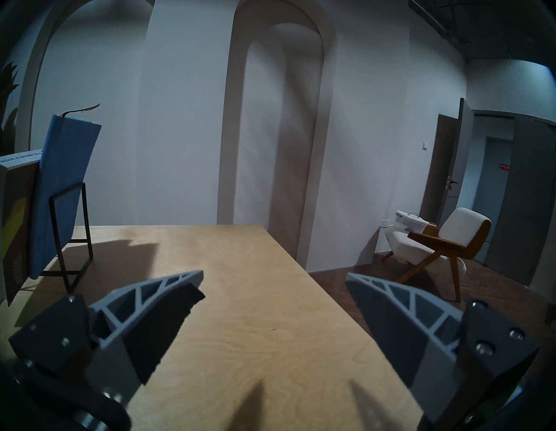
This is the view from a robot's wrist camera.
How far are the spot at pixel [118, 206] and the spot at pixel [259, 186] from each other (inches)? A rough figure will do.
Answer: about 40 in
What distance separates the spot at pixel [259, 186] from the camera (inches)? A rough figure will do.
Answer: about 66 in
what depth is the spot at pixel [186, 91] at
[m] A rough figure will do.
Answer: about 1.14 m
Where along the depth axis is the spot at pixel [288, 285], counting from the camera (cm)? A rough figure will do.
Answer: about 36 cm
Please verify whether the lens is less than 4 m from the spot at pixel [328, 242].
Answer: yes
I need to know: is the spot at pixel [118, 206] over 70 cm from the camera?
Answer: yes
